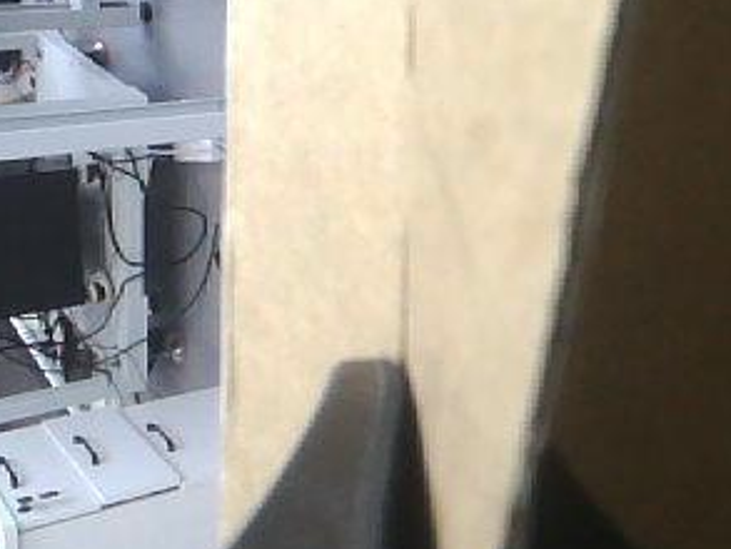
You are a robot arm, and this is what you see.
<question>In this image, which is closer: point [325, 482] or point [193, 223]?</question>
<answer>point [325, 482]</answer>
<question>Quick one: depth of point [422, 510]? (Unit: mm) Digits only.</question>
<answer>97</answer>
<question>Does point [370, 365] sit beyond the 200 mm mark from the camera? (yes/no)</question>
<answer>No.</answer>
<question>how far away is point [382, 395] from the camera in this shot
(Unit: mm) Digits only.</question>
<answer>109</answer>
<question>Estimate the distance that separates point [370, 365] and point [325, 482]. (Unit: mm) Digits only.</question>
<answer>23</answer>
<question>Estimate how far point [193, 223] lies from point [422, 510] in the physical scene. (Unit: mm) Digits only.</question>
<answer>2551</answer>
